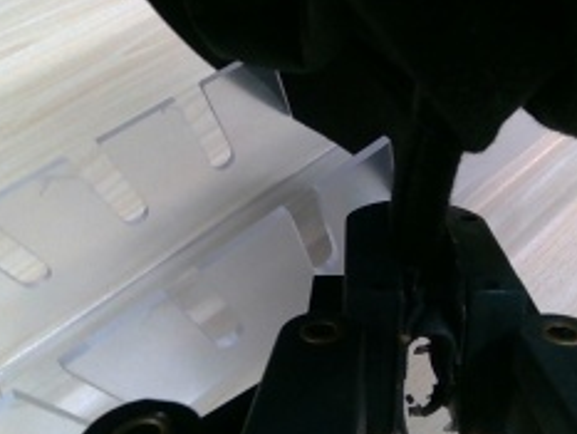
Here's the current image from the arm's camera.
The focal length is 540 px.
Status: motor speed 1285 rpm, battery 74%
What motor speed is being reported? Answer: The reported motor speed is 1285 rpm.
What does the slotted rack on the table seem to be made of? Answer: It seems to be made of clear or translucent plastic, possibly acrylic.
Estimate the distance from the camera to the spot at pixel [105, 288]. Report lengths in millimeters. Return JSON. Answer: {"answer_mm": 219}
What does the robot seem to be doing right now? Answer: The gripper seems to be holding a piece of dark cloth near a slotted rack, though whether it is picking it up or putting it down isn't clear.
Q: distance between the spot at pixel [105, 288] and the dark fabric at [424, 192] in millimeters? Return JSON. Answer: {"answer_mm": 169}
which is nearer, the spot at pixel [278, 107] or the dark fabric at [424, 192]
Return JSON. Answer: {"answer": "dark fabric at [424, 192]"}
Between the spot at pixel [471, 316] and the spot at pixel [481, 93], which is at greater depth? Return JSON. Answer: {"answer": "spot at pixel [471, 316]"}
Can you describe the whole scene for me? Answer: A dark gripper is seen from close up, with black fabric between its jaws and bunched across the top of the view. Beside it is a translucent, slotted rack or holder. Everything is over a pale surface with a wood-grain look.
